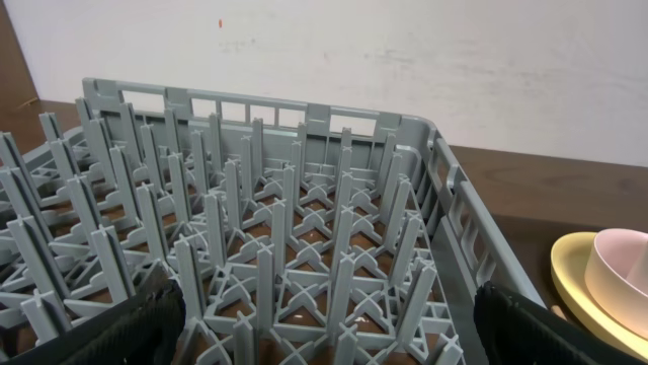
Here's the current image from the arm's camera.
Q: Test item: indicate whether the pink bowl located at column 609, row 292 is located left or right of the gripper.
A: right
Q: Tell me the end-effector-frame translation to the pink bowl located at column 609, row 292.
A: right 261mm; down 150mm; forward 156mm
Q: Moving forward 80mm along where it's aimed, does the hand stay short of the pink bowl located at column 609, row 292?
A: yes
